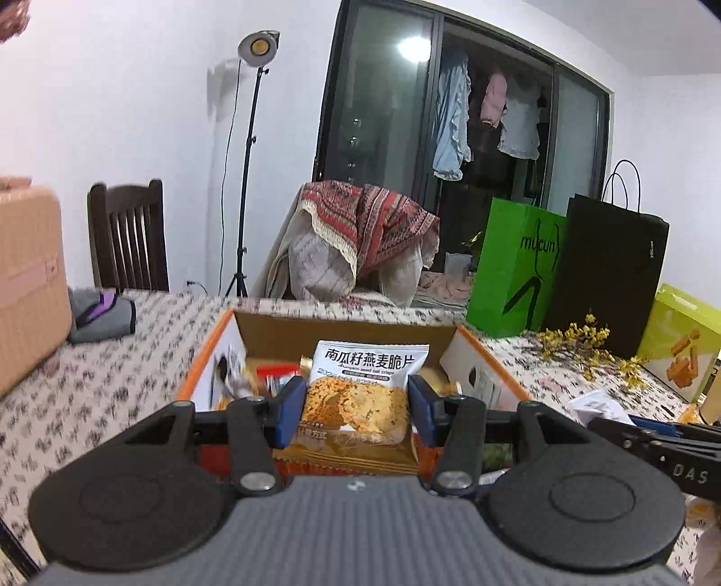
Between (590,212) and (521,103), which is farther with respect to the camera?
(521,103)

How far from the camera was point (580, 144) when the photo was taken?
2108 millimetres

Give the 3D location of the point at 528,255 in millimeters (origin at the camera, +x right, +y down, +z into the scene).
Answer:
(333, -88, 595)

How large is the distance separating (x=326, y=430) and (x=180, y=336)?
44.3 centimetres

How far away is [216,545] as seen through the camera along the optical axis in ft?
0.13

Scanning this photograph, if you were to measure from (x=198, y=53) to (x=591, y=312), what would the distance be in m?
1.70

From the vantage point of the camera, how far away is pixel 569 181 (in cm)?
217.7

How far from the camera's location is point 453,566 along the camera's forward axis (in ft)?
0.12

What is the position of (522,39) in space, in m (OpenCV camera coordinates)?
(1.201, -1.901, 1.685)

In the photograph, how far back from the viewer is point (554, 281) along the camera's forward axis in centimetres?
65.8

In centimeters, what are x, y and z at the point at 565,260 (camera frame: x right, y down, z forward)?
(45.2, -8.7, 63.2)

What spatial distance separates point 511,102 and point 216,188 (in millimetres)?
2652

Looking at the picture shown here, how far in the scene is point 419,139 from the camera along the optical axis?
1940 millimetres

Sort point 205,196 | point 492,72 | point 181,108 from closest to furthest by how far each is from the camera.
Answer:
point 181,108
point 205,196
point 492,72

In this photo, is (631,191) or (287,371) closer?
(287,371)

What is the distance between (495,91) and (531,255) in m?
2.48

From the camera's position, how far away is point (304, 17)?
1.42m

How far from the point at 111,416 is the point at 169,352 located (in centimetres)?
15.7

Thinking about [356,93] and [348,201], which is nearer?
[348,201]

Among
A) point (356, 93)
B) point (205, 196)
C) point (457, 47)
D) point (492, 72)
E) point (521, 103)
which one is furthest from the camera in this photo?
point (521, 103)

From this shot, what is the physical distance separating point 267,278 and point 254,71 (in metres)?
1.12

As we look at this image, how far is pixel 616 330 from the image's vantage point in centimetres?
58.4

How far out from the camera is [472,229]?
368.6 cm
